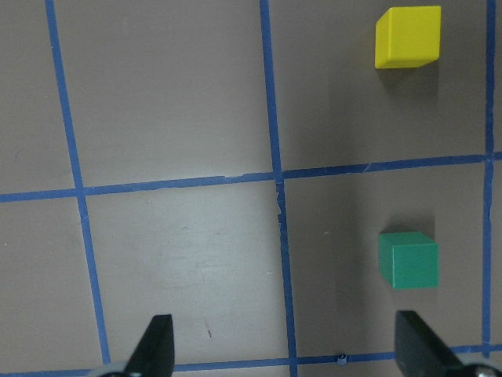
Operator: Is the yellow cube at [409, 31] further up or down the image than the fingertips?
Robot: up
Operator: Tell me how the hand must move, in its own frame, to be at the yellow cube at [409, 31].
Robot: right by 13.7 centimetres, then up by 18.9 centimetres, then forward by 21.6 centimetres
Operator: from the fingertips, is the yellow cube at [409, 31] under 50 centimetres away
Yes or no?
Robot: yes
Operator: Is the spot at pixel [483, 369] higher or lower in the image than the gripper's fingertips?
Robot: lower
